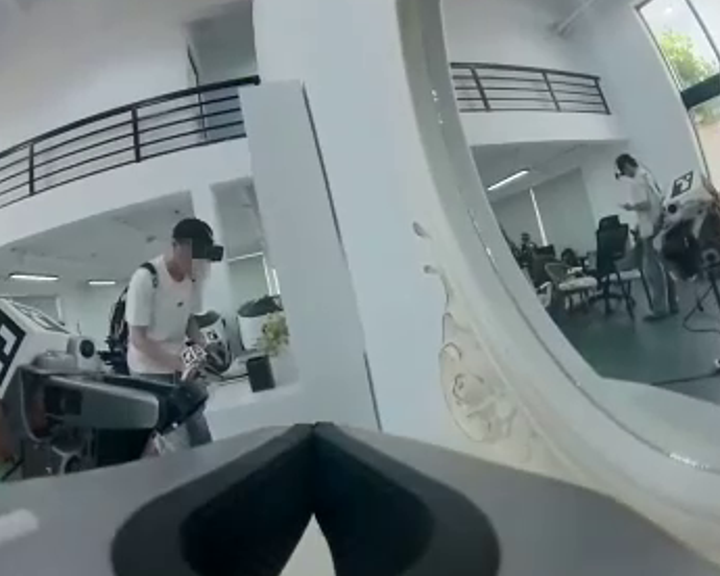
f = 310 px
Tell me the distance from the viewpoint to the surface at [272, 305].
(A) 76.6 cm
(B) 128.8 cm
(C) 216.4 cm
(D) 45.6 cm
C
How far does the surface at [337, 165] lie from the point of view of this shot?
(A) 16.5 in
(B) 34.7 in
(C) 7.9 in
B
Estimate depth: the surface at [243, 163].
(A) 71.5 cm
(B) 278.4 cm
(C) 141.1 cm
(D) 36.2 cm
B
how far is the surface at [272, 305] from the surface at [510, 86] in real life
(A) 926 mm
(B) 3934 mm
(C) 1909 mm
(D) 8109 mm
B
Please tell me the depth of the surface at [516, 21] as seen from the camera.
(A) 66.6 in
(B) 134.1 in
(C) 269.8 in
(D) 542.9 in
B
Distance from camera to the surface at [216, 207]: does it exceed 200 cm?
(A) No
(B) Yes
B
